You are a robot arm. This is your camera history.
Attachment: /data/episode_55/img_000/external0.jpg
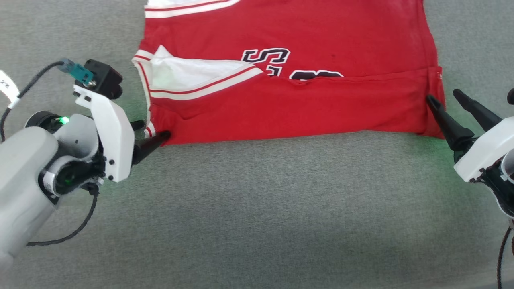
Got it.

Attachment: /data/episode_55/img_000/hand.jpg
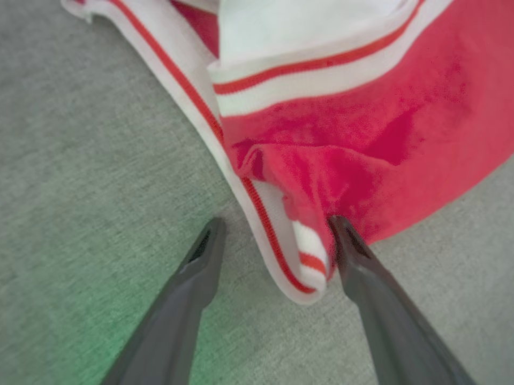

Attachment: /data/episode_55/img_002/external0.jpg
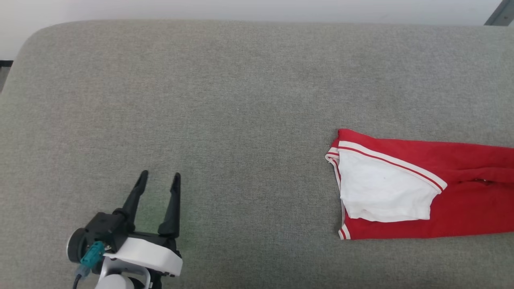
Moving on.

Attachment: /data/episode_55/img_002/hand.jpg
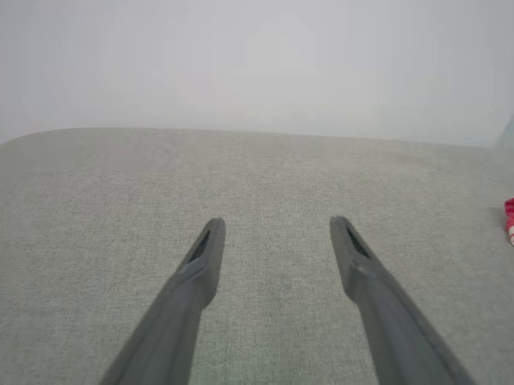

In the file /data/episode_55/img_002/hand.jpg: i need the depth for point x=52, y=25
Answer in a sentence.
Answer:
That's 45.3 centimetres.
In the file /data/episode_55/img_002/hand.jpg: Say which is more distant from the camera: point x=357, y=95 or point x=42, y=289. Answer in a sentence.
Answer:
Point x=357, y=95 is further.
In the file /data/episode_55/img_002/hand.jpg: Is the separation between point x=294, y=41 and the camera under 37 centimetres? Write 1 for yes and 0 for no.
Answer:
0
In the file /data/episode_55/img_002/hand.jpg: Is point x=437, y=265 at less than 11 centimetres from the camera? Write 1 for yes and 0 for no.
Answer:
0
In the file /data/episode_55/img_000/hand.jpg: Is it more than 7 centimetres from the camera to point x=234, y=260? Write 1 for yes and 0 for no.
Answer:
1
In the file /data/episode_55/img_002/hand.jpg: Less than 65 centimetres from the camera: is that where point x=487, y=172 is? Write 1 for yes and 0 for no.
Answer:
1
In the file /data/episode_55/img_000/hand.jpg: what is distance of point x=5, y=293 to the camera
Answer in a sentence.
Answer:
Point x=5, y=293 sits about 10.5 centimetres away.
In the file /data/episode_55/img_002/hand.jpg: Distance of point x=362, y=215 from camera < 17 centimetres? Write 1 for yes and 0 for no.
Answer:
0
